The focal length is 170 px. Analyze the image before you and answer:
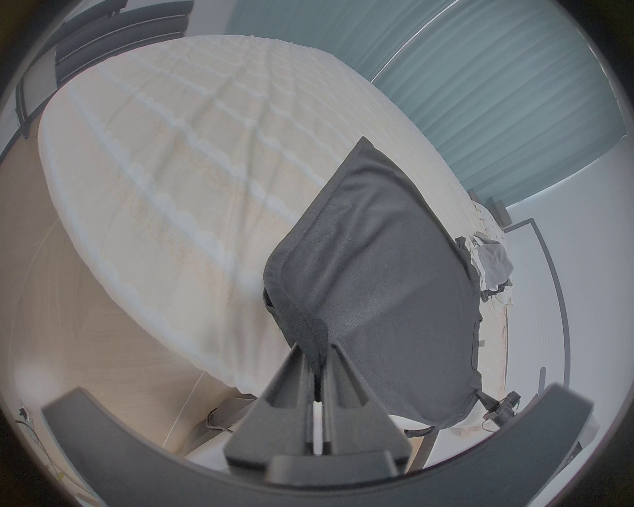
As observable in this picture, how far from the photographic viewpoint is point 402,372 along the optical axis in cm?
16.6

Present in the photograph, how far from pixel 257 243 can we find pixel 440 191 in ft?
2.223

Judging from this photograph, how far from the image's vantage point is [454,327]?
0.838ft

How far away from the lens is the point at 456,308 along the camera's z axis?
0.282 meters

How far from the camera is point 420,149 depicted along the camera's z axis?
608 mm

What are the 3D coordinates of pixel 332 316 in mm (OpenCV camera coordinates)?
(15, 58, 155)

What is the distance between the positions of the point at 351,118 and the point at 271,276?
1.385 ft

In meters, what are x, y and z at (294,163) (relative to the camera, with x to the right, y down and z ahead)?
(-0.027, -0.116, 0.203)

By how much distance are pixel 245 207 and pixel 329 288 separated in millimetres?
111

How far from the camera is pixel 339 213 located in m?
0.205

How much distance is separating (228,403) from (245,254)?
0.453 m

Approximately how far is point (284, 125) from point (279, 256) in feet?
0.679

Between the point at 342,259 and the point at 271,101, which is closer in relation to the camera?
the point at 342,259

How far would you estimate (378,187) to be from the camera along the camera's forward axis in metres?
0.266

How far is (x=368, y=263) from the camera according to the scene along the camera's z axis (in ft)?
0.655

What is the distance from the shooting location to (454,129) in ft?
3.159

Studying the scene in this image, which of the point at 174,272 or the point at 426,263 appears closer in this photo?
the point at 174,272

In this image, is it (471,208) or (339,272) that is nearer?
(339,272)

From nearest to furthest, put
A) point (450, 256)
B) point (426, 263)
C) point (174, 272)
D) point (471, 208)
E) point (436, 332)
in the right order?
point (174, 272) < point (436, 332) < point (426, 263) < point (450, 256) < point (471, 208)

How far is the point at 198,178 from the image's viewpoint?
0.455 feet

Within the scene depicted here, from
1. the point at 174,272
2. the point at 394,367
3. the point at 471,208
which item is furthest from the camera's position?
the point at 471,208

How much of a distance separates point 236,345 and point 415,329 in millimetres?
213

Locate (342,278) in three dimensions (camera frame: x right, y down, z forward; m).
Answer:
(0.027, 0.024, 0.175)
